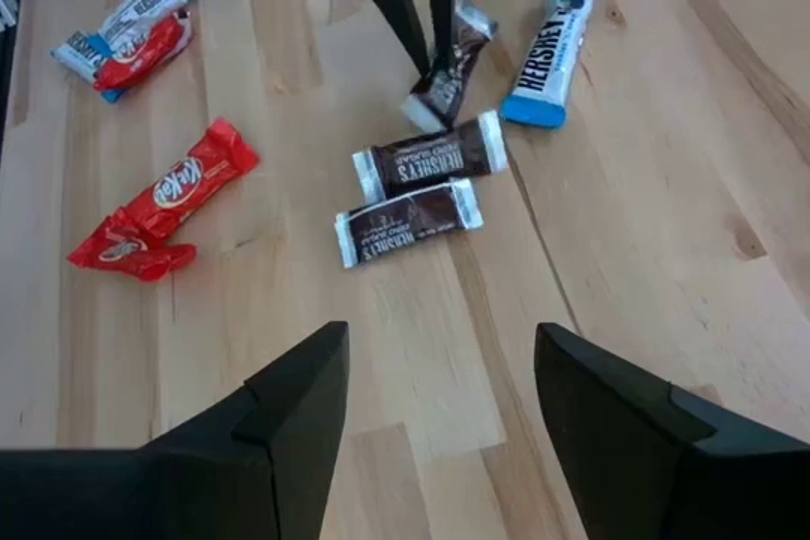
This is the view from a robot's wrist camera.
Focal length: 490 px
Left or right of the claw is the dark brown candy bar at column 387, row 225?
left
How much further along its pointing direction must the tool tip go to reach the level of the dark brown candy bar at column 387, row 225?
about 15.0 centimeters
